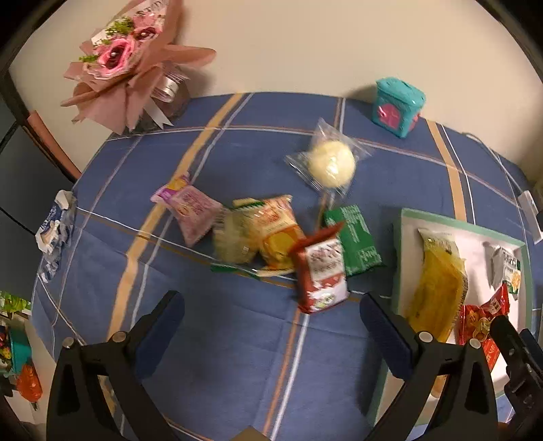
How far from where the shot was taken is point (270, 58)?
318mm

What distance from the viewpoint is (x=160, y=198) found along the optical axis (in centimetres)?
24.3

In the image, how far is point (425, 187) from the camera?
233mm

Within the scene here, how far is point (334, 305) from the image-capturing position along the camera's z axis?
0.180m

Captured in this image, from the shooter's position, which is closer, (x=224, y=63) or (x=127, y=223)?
(x=127, y=223)

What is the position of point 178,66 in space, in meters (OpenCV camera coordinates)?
(-0.191, -0.345, 0.296)

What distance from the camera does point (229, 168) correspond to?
0.948ft

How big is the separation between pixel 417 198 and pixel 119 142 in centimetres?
65.7

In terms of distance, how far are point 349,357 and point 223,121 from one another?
0.416 metres

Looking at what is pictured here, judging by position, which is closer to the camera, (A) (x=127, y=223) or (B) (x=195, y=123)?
(A) (x=127, y=223)

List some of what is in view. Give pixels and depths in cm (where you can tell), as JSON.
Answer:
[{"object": "small teal toy box", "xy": [397, 105], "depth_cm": 23.8}, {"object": "plain cream wall", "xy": [288, 44]}, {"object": "counter", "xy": [238, 356], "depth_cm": 18.1}]

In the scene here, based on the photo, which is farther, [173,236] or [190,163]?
[190,163]

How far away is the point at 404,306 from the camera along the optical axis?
6.28 inches

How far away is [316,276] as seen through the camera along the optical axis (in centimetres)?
16.8

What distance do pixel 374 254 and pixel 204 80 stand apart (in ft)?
1.680

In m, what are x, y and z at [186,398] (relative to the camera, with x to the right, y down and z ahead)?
(-0.092, 0.181, 0.161)

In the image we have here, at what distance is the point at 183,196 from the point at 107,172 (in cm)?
31.1

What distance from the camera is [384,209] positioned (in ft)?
0.749
